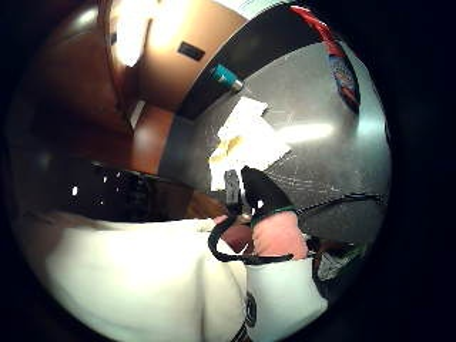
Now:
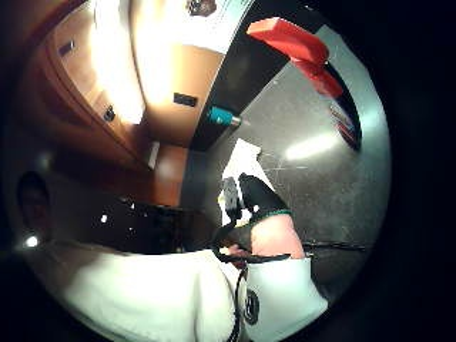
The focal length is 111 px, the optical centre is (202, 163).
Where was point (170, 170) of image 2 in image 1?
[152, 134]
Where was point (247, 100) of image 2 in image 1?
[254, 67]
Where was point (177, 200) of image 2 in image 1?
[156, 167]
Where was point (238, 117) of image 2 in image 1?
[241, 82]
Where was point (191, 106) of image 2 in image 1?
[195, 59]
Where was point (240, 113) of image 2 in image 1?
[244, 78]
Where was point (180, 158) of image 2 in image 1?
[164, 123]
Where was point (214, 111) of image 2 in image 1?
[220, 69]
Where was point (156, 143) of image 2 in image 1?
[141, 101]
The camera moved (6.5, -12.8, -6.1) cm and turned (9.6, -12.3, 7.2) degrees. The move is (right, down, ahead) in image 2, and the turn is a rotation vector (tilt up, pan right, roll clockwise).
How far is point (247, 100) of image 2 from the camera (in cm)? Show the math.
In image 1: (254, 67)
Lens distortion: too large to triangulate
Depth ≈ 47.8 cm
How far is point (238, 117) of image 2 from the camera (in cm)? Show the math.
In image 1: (241, 82)
Lens distortion: too large to triangulate
Depth ≈ 56.0 cm
